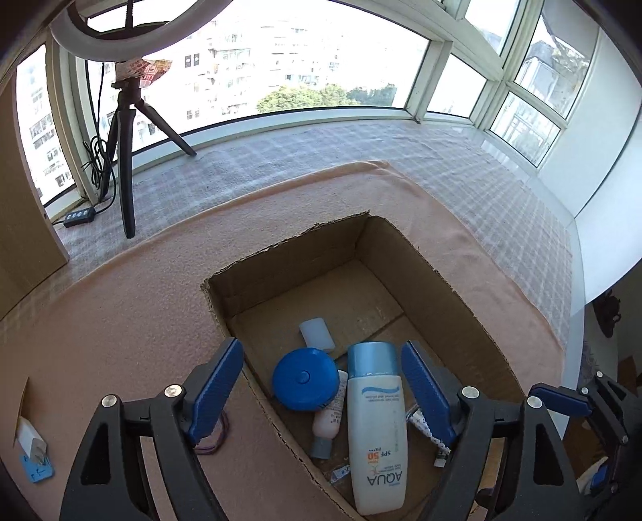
Depth of pixel (x=511, y=292) from the viewer?
A: 134 cm
B: 63 cm
C: 29 cm
D: 287 cm
C
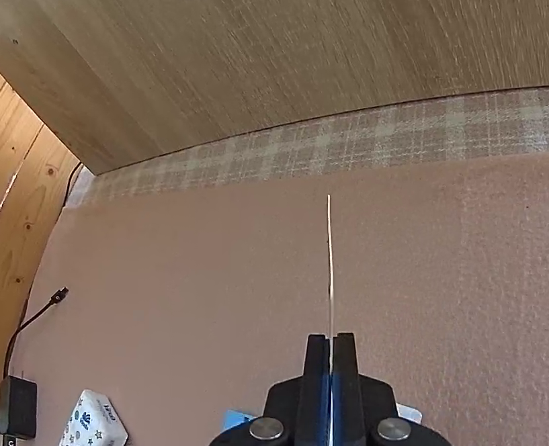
Depth of pixel (x=162, y=327) from the viewer?
A: 30 cm
B: 49 cm
A
